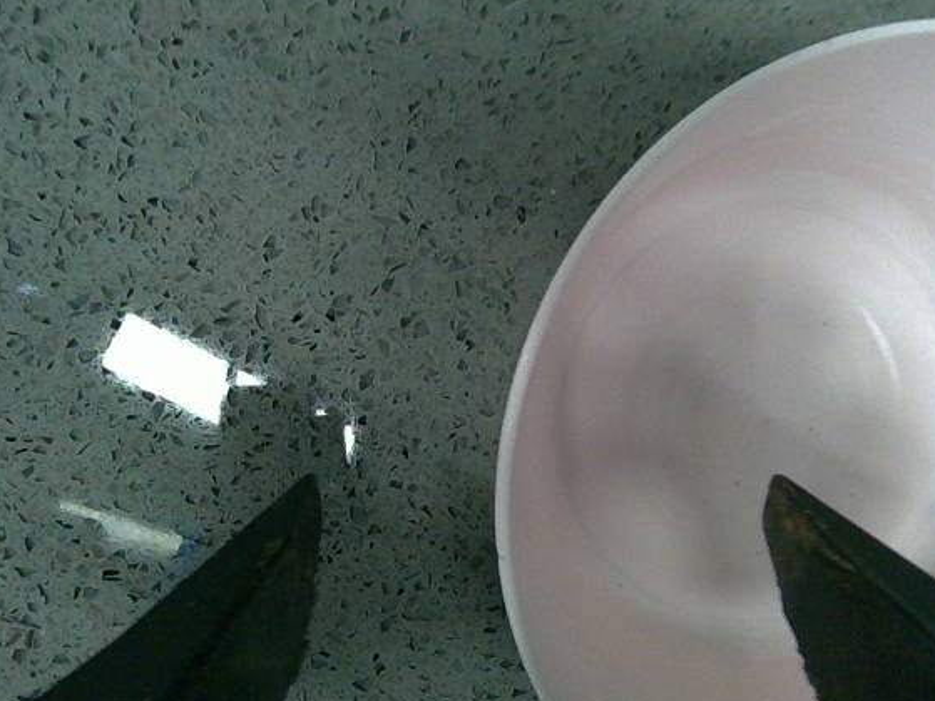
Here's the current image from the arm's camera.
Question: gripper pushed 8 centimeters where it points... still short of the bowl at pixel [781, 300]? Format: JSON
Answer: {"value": false}

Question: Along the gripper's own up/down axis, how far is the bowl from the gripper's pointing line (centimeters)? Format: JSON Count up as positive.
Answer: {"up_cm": 1.4}

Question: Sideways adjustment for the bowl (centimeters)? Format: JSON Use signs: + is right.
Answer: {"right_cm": 5.0}

